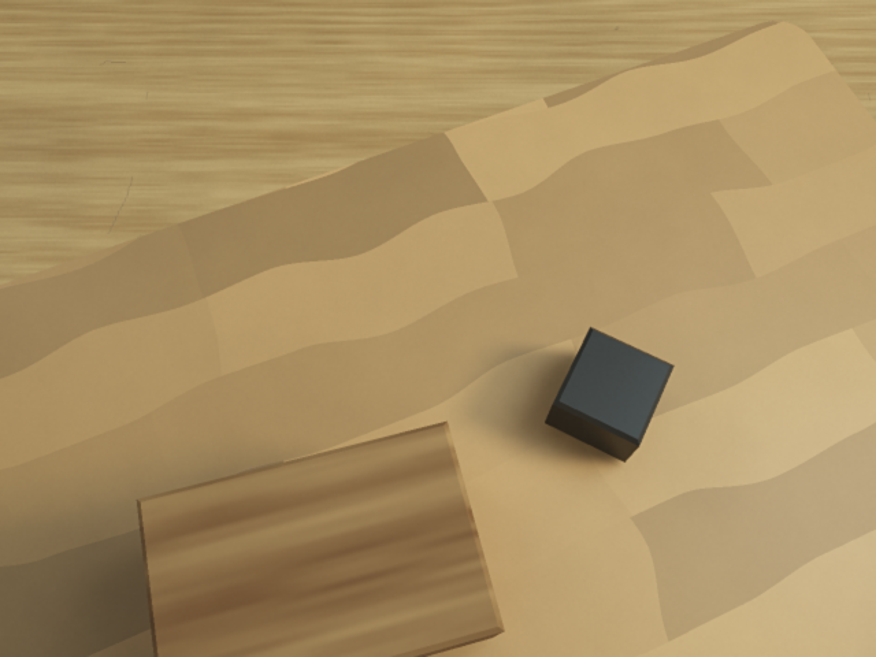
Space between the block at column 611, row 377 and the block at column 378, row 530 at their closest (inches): 1.4
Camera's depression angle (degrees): 67
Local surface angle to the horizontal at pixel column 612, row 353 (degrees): 0
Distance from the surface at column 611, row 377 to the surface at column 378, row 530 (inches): 3.5
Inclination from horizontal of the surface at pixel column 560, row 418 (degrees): 90
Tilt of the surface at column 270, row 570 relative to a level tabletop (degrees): 0
